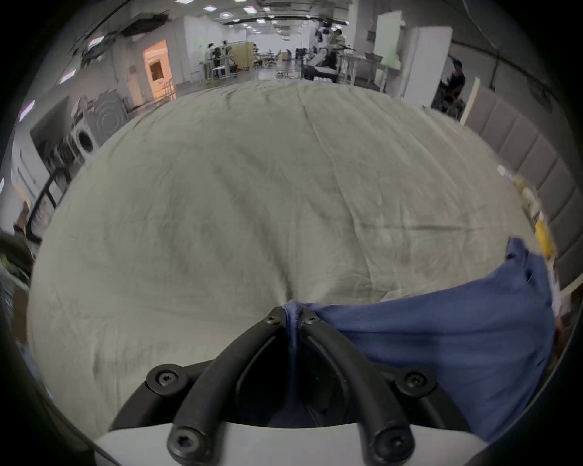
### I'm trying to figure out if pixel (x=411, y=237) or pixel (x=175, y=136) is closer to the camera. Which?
Pixel (x=411, y=237).

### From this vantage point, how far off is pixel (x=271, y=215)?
Roughly 0.133 metres.

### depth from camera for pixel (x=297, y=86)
Roughly 0.409 metres.

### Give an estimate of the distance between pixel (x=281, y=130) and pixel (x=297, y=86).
Roughly 0.369 metres.

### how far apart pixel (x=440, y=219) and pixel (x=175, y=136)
Roughly 0.397 metres.

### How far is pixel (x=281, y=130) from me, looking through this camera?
Roughly 0.213 metres.

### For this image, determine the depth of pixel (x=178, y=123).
Roughly 0.264 metres.

